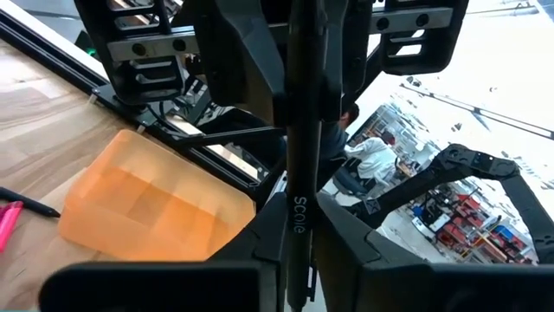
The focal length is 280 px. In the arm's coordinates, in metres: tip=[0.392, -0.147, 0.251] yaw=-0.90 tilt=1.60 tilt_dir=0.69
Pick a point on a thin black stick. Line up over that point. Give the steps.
Thin black stick: at (28, 205)
Spot straight below the gripper: below the image
Error right in the image ≈ -0.174 m
Error up in the image ≈ 0.185 m
Image right, in the arm's axes = (cos(yaw), sin(yaw)) = (cos(-0.90), sin(-0.90)) = (0.622, -0.783)
Image up, in the arm's axes = (-sin(yaw), cos(yaw)) = (0.783, 0.622)
Move = error right × image right + error up × image up = -0.174 × (0.622, -0.783) + 0.185 × (0.783, 0.622) = (0.037, 0.251) m
New position = tip + move = (0.392, -0.147) + (0.037, 0.251) = (0.429, 0.104) m
Distance to move = √(0.037² + 0.251²) = 0.254 m
Lined up to begin with (within 0.02 m)? 0.254 ≥ 0.02, so no
